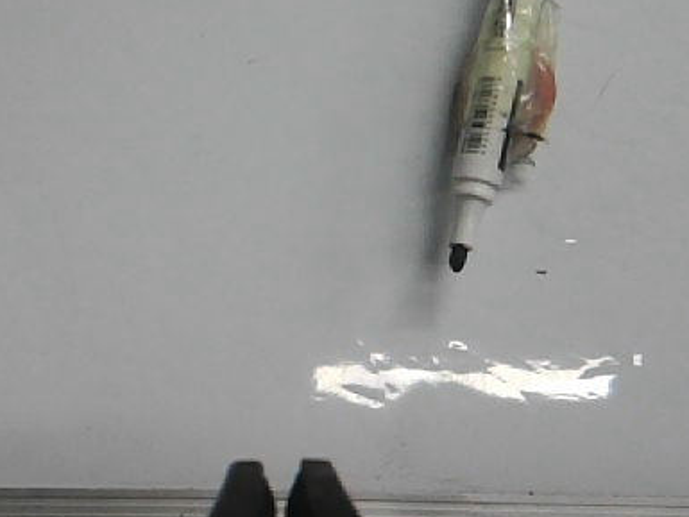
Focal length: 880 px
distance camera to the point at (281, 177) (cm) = 27.2
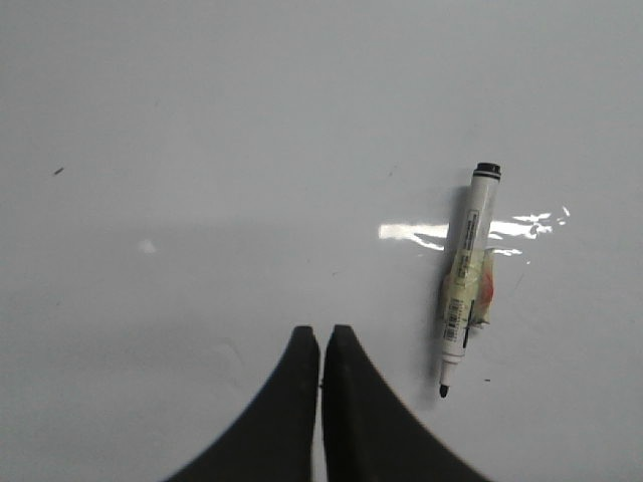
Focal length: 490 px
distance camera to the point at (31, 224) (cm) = 31.3
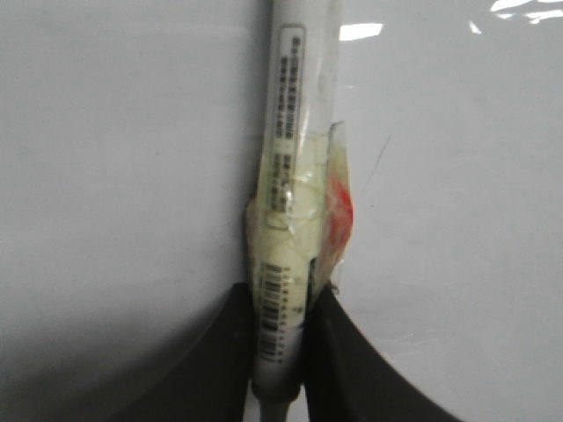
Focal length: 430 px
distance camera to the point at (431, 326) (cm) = 14.6
